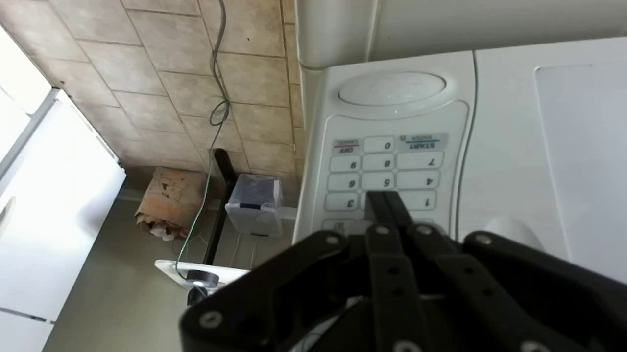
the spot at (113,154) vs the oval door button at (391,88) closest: The oval door button at (391,88).
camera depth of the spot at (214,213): 8 feet.
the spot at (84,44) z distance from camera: 5 feet.
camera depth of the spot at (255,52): 5 feet.
